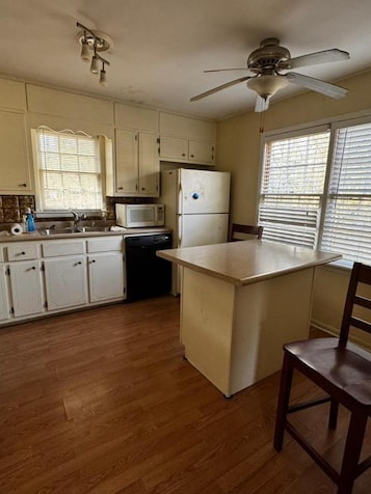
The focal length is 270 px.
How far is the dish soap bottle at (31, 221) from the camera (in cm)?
302.1
